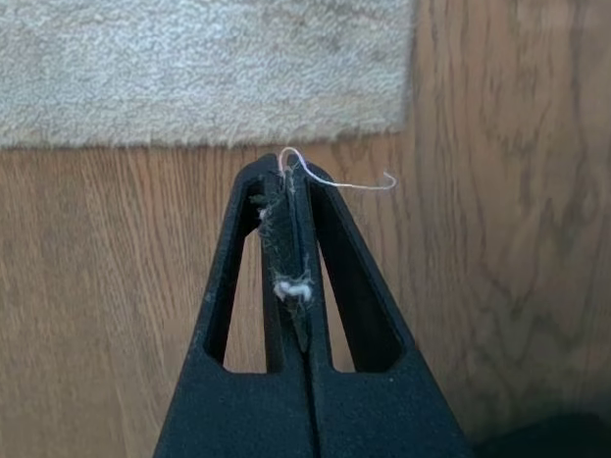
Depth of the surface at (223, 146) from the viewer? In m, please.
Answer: I'd estimate 0.456 m.
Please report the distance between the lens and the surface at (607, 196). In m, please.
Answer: Depth: 0.492 m.
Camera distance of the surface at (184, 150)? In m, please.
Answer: Depth: 0.454 m.
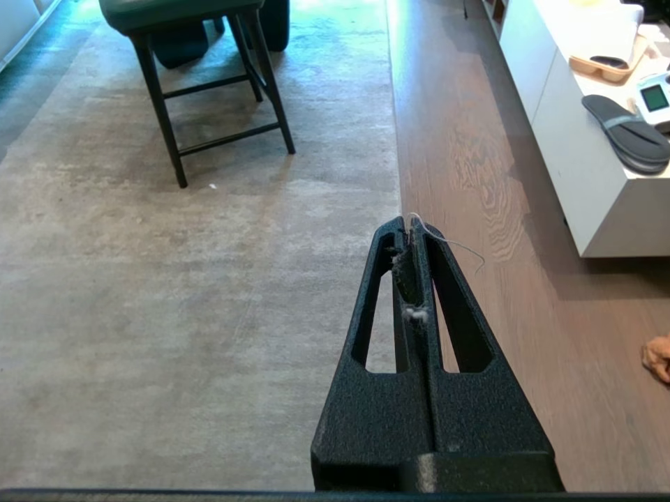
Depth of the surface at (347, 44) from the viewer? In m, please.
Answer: I'd estimate 2.152 m.
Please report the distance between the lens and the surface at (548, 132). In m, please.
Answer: Depth: 1.431 m.
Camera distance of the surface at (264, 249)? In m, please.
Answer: Depth: 1.426 m.
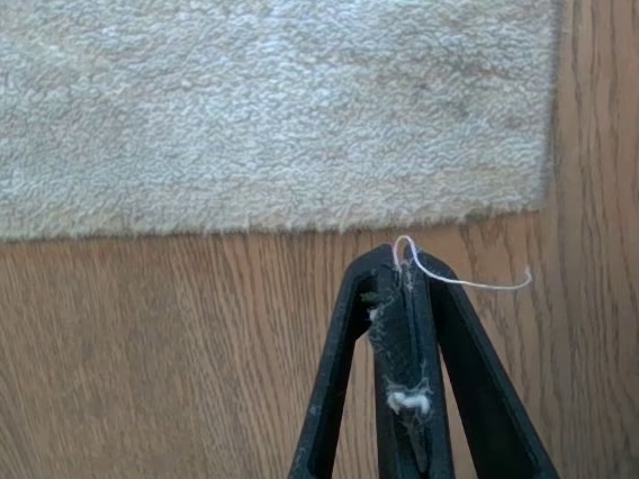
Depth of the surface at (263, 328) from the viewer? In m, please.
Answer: I'd estimate 0.482 m.
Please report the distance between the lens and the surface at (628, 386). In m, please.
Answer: Depth: 0.479 m.
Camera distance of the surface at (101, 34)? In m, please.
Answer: Depth: 0.420 m.
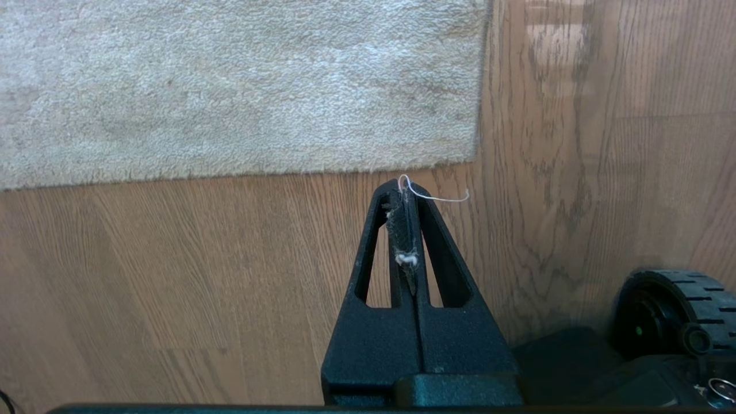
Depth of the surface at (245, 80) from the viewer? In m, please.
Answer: I'd estimate 0.406 m.
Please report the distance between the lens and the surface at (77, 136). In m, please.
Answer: Depth: 0.447 m.
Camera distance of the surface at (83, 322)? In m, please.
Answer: Depth: 0.584 m.
